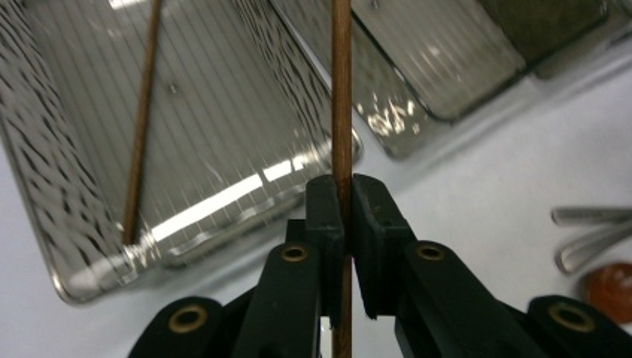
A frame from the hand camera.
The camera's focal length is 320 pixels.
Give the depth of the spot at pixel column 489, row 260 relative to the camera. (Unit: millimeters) 240 millimeters
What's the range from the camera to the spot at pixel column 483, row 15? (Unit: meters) 0.293 meters
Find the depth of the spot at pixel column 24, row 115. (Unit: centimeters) 17.9 centimeters
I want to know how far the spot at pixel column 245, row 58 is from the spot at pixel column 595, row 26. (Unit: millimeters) 242 millimeters
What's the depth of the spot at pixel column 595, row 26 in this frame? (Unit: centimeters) 20.5 centimeters
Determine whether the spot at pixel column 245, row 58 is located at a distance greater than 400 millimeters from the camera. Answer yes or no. no
